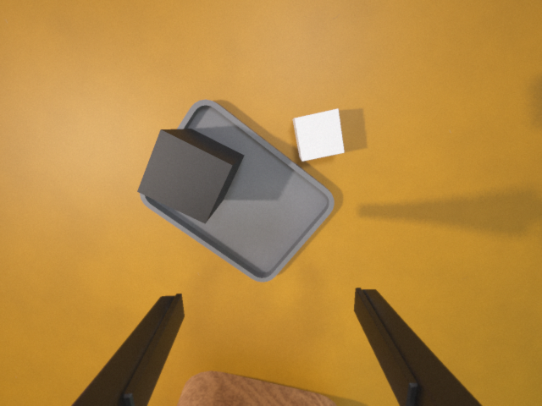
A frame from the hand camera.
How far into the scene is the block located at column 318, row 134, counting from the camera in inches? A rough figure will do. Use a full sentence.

From where the picture was taken, the block located at column 318, row 134 is about 7 inches away.

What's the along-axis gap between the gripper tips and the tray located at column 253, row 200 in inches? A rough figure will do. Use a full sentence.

The remaining forward travel before the fingers are even with the tray located at column 253, row 200 is 5 inches.

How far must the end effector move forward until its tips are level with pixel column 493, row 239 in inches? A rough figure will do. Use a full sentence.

The forward distance from the fingertips along the tool axis to pixel column 493, row 239 is 4 inches.

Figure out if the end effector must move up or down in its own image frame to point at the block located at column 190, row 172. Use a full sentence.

To point right at the block located at column 190, row 172, the image-frame shift for the gripper is up.

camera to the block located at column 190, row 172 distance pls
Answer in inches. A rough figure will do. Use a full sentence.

The camera sees the block located at column 190, row 172 at a depth of 6 inches.

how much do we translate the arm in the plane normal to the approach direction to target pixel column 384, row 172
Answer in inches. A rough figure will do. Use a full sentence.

To center pixel column 384, row 172 on the tool axis, the gripper moves 4 inches to the right and 1 inch up.

